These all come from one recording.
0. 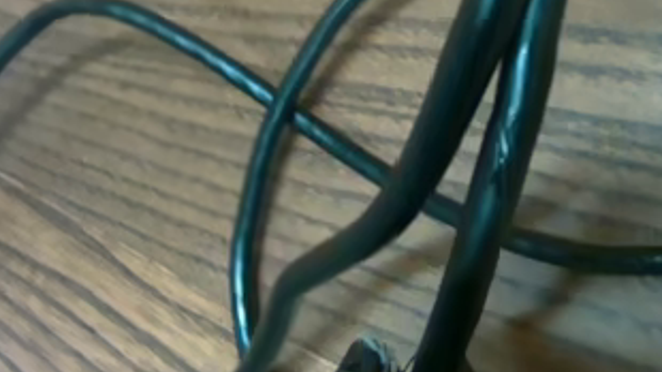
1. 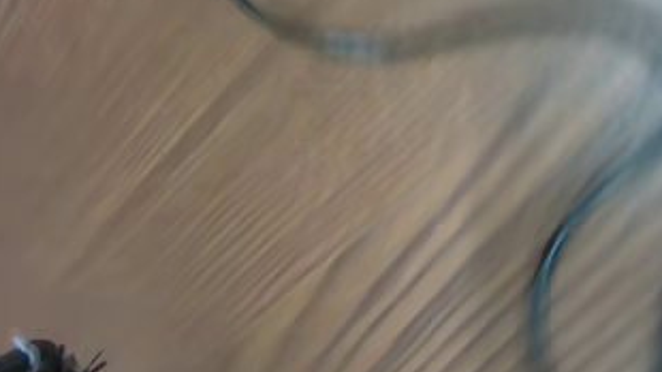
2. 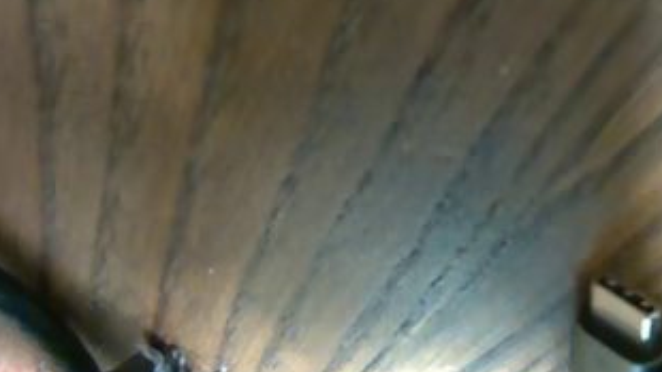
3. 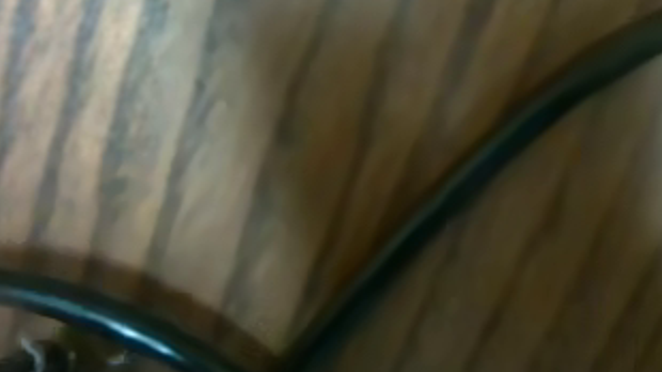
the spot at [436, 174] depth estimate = 9.0 cm.
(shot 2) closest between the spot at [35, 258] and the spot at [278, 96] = The spot at [278, 96].
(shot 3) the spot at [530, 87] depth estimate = 8.5 cm.
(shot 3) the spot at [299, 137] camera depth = 9.1 cm.
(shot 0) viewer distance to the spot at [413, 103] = 14.2 cm.
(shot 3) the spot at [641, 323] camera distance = 9.3 cm.
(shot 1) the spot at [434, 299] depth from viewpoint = 26.8 cm.
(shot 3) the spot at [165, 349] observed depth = 10.0 cm.
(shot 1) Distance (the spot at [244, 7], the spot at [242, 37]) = 1.3 cm.
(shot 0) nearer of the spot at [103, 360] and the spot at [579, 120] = The spot at [579, 120].
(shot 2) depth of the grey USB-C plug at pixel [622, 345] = 8.4 cm.
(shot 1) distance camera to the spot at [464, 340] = 26.2 cm.
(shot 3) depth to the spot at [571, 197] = 8.9 cm.
